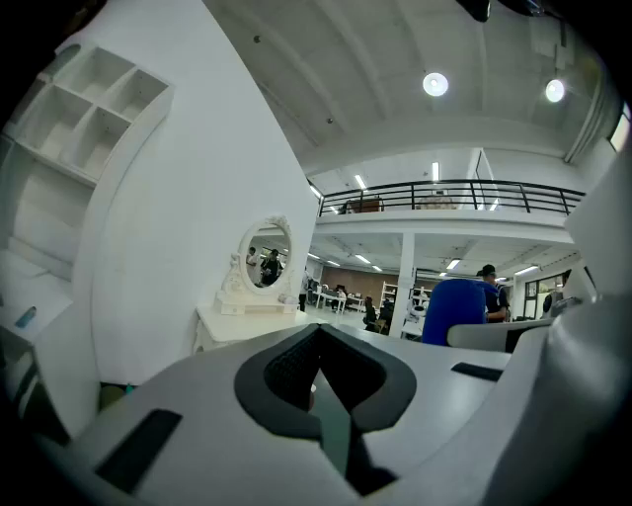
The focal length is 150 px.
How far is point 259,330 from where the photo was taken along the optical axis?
0.752m

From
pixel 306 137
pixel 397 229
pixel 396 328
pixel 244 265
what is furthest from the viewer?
pixel 306 137

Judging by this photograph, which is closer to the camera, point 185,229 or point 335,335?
point 335,335

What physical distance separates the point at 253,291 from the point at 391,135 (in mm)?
4483

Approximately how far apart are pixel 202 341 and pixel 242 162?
48.52 inches

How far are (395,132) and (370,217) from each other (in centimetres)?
246.4

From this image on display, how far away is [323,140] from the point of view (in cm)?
407.1

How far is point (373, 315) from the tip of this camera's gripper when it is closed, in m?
3.857

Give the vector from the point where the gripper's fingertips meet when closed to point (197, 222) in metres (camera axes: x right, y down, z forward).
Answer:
(-0.751, -0.224, 0.647)

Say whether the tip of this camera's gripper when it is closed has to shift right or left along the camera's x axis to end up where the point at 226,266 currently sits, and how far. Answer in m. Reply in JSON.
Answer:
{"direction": "left", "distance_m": 0.640}

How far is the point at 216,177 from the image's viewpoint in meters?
0.816

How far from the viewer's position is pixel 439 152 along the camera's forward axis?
3133 mm

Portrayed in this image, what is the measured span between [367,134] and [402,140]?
1.011 m

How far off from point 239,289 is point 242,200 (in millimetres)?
652

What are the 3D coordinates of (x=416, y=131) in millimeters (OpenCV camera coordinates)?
(2395, -2904, 2659)

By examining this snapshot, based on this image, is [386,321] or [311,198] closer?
[311,198]

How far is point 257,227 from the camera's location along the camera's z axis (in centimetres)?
109.2

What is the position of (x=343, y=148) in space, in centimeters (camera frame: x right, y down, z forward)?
(72.6, -296.6, 380.3)

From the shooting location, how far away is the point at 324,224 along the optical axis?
3890 mm

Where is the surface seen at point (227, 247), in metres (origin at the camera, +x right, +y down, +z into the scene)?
(-0.620, -0.021, 0.927)

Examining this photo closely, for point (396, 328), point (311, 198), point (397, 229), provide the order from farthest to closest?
point (397, 229) > point (396, 328) > point (311, 198)

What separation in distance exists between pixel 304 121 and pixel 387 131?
2335 mm

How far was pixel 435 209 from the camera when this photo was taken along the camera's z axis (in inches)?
100.34

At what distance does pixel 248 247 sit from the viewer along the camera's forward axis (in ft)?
3.434

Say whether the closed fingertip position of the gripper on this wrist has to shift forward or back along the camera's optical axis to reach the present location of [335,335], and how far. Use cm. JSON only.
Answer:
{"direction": "back", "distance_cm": 2.1}

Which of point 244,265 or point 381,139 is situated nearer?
point 244,265

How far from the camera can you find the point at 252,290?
1082 mm
